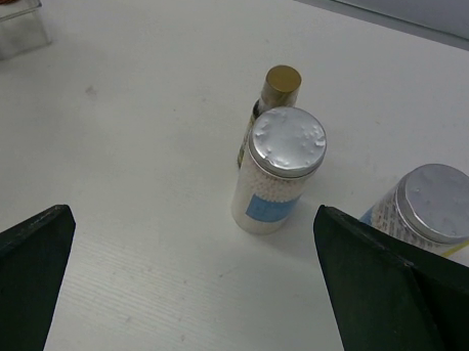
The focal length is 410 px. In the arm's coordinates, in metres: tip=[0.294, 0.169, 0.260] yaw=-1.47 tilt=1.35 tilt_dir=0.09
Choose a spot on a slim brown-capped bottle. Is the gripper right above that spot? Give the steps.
Slim brown-capped bottle: at (279, 87)
Where the gripper would land: (190, 312)
Error right in the picture ≈ 0.069 m
Error up in the picture ≈ 0.147 m
Picture right, in the arm's axes = (cos(yaw), sin(yaw)) = (cos(-1.47), sin(-1.47)) = (0.101, -0.995)
Picture up, in the arm's axes = (-sin(yaw), cos(yaw)) = (0.995, 0.101)
Move = error right × picture right + error up × picture up = 0.069 × (0.101, -0.995) + 0.147 × (0.995, 0.101) = (0.153, -0.054) m
Target = tip + move = (0.294, 0.169) + (0.153, -0.054) = (0.447, 0.115) m
Length of the move = √(0.153² + (-0.054)²) = 0.162 m
Lined up (within 0.02 m)? 0.162 ≥ 0.02, so no
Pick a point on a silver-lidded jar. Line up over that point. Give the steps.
Silver-lidded jar: at (276, 170)
Where the gripper would land: (190, 312)
Error right in the picture ≈ 0.063 m
Error up in the picture ≈ 0.079 m
Picture right, in the arm's axes = (cos(yaw), sin(yaw)) = (cos(-1.47), sin(-1.47)) = (0.101, -0.995)
Picture up, in the arm's axes = (-sin(yaw), cos(yaw)) = (0.995, 0.101)
Move = error right × picture right + error up × picture up = 0.063 × (0.101, -0.995) + 0.079 × (0.995, 0.101) = (0.085, -0.055) m
Target = tip + move = (0.294, 0.169) + (0.085, -0.055) = (0.379, 0.114) m
Length of the move = √(0.085² + (-0.055)²) = 0.101 m
Lined up before moving (within 0.02 m)? 0.101 ≥ 0.02, so no
